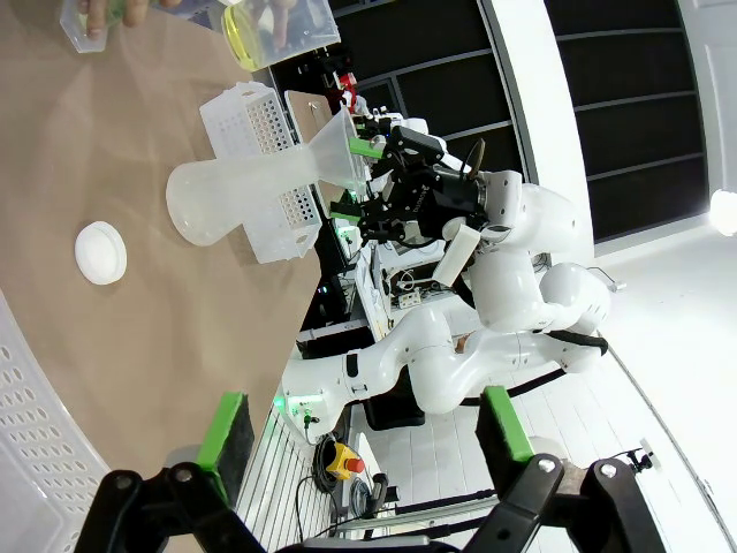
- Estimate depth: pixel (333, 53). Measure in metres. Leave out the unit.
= 3.86
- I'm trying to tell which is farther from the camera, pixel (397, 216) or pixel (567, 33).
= pixel (567, 33)
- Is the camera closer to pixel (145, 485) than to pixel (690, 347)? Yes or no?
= yes
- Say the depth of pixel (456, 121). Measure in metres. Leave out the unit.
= 4.11
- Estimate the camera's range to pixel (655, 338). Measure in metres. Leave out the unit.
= 2.90
